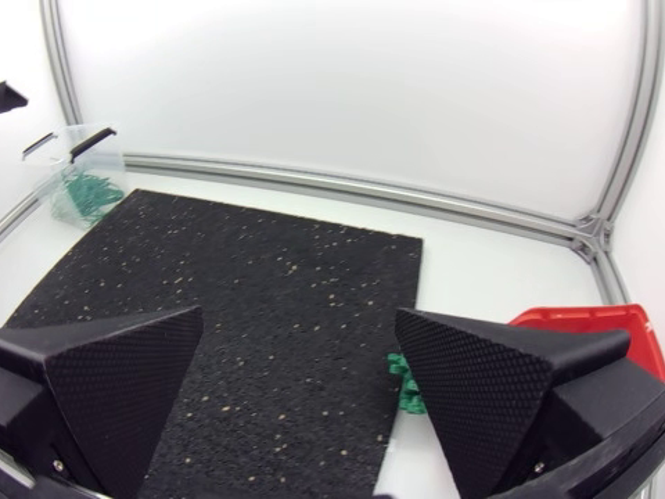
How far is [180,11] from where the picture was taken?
42.4 centimetres

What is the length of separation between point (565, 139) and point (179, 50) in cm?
74.9

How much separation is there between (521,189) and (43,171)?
0.89 metres

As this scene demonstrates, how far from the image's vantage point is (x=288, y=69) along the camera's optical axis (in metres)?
0.48

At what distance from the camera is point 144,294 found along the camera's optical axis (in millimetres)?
387

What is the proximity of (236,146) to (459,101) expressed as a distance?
44.8 centimetres

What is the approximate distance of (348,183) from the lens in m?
0.56

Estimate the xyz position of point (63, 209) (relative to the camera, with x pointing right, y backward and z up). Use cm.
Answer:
(-56.8, -48.4, 7.7)

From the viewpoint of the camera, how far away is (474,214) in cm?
51.8

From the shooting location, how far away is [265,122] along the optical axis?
565 mm

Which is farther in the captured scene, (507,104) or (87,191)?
(87,191)

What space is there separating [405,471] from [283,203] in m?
0.47

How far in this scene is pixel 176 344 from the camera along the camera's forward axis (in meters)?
0.08

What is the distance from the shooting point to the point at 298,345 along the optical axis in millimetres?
347

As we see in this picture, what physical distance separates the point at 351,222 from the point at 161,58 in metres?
0.53

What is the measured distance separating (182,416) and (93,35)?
85.5 centimetres

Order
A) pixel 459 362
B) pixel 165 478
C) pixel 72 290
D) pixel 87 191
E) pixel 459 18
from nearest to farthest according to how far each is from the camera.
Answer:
pixel 459 362
pixel 165 478
pixel 459 18
pixel 72 290
pixel 87 191

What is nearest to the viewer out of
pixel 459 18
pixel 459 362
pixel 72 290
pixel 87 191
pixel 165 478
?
pixel 459 362

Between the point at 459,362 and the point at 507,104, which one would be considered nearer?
the point at 459,362

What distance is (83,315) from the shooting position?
1.141 feet

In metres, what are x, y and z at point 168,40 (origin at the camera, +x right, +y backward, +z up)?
(-0.326, -0.473, 0.425)

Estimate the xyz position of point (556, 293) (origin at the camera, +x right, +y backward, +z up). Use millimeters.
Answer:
(363, -412, -74)

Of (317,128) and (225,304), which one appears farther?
(317,128)
